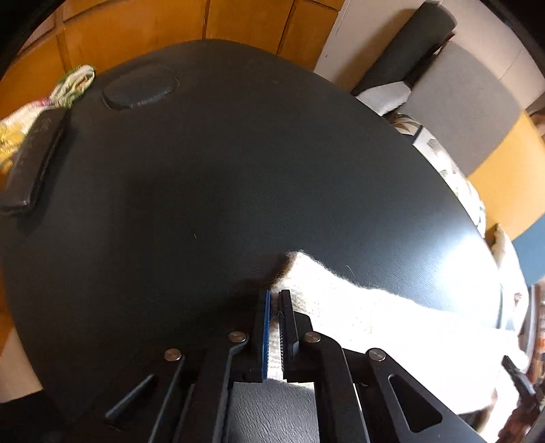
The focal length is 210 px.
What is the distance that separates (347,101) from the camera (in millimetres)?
241

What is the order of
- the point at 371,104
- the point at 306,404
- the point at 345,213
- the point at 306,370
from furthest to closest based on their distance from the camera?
1. the point at 371,104
2. the point at 345,213
3. the point at 306,404
4. the point at 306,370

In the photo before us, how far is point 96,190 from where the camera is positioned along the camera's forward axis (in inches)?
5.20

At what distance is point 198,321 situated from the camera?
0.116m

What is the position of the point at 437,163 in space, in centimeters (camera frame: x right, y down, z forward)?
(44.6, -20.5, 40.8)

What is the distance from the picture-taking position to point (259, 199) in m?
0.156

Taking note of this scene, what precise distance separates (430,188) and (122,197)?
0.339m

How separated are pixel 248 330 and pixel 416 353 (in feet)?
0.521

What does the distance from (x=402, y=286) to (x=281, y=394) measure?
0.129 metres

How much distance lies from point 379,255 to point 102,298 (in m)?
0.217

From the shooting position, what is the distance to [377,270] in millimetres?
153

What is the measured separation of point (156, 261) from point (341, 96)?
30.7 cm

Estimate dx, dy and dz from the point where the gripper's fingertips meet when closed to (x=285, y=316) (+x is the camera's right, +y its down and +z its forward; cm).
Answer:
(0.7, 0.2, -3.4)

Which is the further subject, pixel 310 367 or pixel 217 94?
pixel 217 94

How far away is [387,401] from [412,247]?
0.549 feet

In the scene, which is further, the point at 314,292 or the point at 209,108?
the point at 209,108

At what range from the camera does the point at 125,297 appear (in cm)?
11.4

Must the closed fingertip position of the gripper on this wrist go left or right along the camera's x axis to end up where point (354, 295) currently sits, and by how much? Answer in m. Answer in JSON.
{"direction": "right", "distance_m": 0.060}

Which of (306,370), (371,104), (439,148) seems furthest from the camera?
(439,148)

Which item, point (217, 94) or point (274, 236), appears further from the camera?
point (217, 94)

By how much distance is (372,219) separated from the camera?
0.559 feet

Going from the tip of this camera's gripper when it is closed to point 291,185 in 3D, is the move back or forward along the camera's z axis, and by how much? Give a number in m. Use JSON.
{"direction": "forward", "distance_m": 0.037}

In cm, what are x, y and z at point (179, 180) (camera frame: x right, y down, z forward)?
(-7.2, -4.6, 14.9)

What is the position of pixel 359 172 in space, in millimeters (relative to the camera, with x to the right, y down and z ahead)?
(86, -65, 189)

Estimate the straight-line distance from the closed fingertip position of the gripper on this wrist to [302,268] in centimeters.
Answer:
2.7

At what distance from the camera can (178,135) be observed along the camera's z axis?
166mm

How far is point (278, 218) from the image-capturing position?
0.153m
